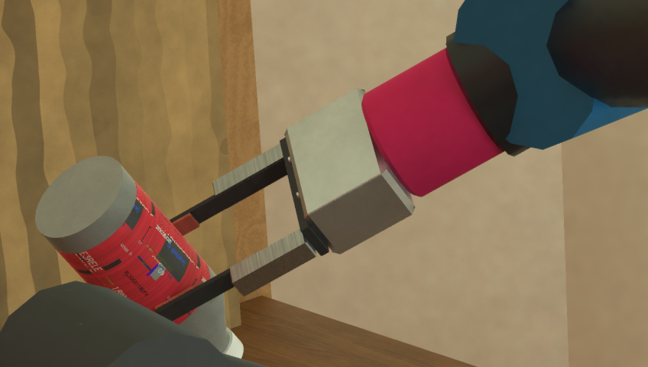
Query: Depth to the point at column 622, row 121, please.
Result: About 2.20 metres from the camera.
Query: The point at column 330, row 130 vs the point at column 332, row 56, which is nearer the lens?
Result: Pretty sure it's the point at column 330, row 130.
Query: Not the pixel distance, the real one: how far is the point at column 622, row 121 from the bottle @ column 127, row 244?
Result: They're about 0.85 metres apart.
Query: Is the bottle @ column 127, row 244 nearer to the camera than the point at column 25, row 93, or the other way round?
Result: The bottle @ column 127, row 244 is nearer.
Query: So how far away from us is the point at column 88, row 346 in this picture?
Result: Looks like 0.81 metres.
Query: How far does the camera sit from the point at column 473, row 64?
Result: Looks like 1.41 metres.
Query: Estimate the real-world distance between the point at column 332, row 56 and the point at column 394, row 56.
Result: Close to 0.10 metres.
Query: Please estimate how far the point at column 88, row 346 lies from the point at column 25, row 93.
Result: They're about 1.25 metres apart.
